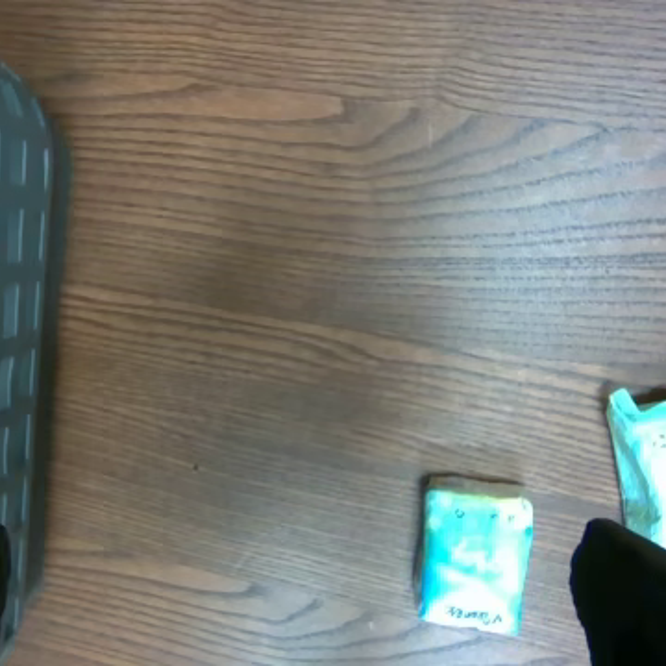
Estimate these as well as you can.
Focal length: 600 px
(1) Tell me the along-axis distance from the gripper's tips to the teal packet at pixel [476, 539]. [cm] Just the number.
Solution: 15.8
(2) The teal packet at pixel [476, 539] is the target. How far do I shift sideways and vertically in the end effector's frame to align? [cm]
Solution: 9.9 to the right, 15.6 down
